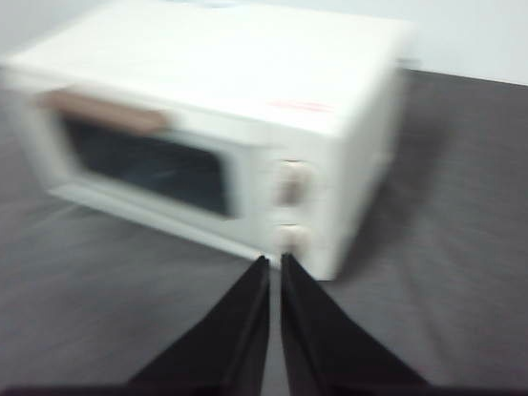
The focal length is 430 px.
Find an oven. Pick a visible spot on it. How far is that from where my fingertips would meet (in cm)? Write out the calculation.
Where the fingertips would meet: at (276, 268), depth ≈ 12.3 cm
Oven: at (219, 119), depth ≈ 33.8 cm
Ahead = object depth − fingertip depth = 33.8 − 12.3 = 21.5 cm
Right of the fingertips ≈ -4.3 cm
Down from the fingertips ≈ -6.6 cm
Straight-line distance = √(ahead² + right² + down²) = √(21.5² + (-4.3)² + (-6.6)²) = 22.9 cm
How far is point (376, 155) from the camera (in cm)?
45.6
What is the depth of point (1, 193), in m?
0.581
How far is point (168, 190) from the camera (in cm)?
44.9
